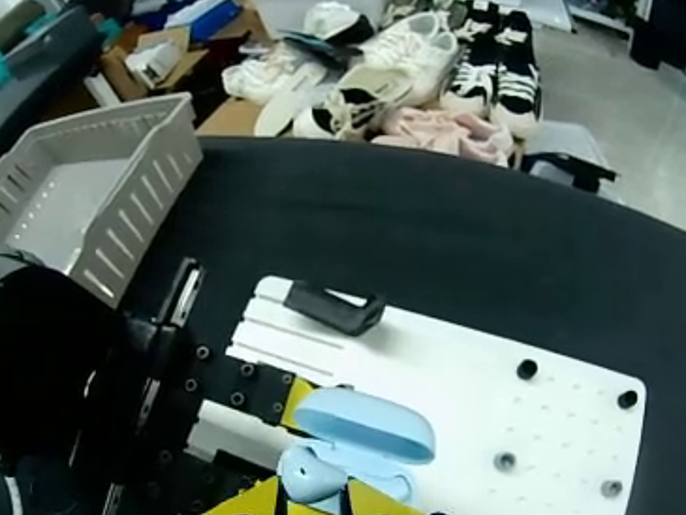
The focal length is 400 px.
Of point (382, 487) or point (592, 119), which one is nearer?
point (382, 487)

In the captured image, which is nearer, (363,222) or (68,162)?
(363,222)

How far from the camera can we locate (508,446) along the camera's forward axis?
20.6 centimetres

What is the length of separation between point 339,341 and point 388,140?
0.467m

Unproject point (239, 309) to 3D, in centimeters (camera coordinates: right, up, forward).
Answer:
(-8.0, -3.9, 29.6)

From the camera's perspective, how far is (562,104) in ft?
5.311

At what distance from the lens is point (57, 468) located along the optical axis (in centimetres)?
11.7

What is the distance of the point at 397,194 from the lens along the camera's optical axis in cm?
33.9

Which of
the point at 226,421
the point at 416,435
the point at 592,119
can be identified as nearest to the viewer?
the point at 416,435

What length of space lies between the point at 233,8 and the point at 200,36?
29.9cm

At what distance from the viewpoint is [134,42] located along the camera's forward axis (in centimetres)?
218.9

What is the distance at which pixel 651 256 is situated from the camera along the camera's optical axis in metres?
0.275

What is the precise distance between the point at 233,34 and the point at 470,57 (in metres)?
1.352

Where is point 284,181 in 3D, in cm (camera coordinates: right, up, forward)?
(-5.4, 7.3, 36.8)

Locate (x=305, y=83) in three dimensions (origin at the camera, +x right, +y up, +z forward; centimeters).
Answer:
(-7.6, 39.1, 82.2)

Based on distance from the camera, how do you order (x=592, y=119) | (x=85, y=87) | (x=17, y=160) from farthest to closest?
(x=592, y=119) → (x=85, y=87) → (x=17, y=160)

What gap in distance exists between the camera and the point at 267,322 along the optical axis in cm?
27.6

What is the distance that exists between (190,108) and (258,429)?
0.310 metres

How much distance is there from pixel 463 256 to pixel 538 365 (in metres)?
0.101

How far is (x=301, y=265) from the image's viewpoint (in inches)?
12.19

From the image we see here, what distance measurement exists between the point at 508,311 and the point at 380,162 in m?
0.180

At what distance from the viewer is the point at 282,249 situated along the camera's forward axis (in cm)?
32.2
